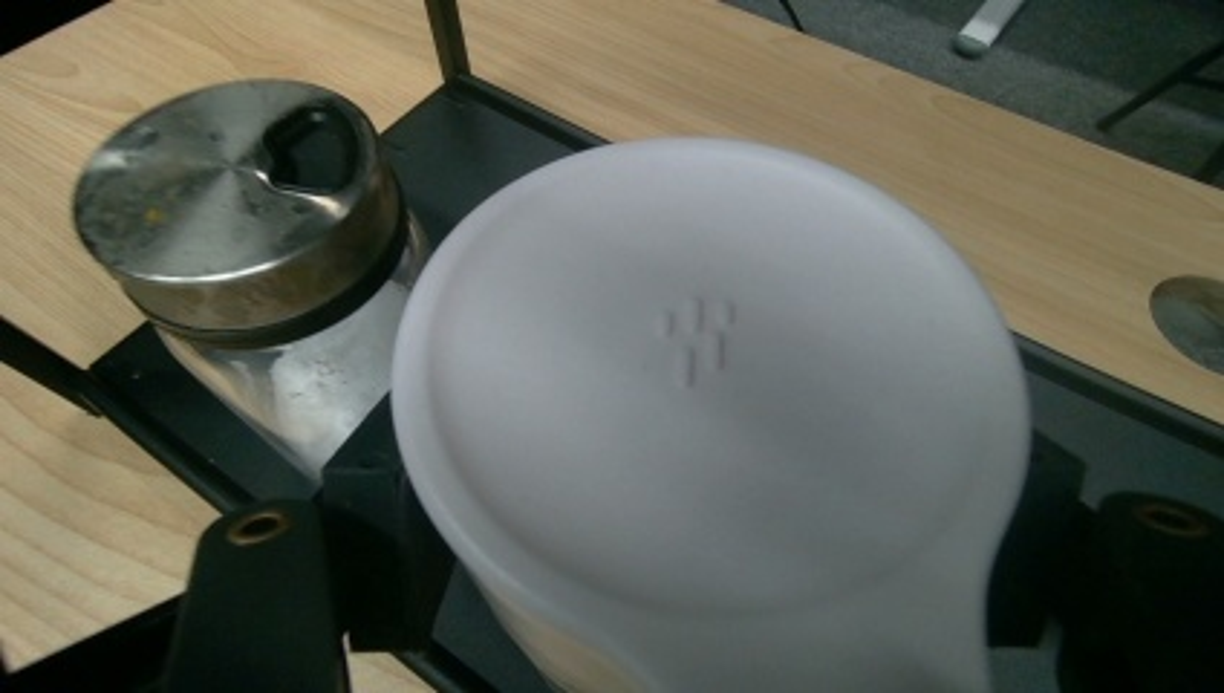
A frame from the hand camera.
Question: In the camera image, which way should you not move to go from the metal lid near x=235, y=206 toward the round white lid near x=708, y=385, left or right?
Answer: Left

Question: To get the metal lid near x=235, y=206 out of the picture by the shortest sideways route, do I slide it left or right?
Answer: Left

Question: Suppose the metal lid near x=235, y=206 were placed in the round white lid near x=708, y=385's spot. Would it appear smaller in the camera image than it does now?
Answer: No

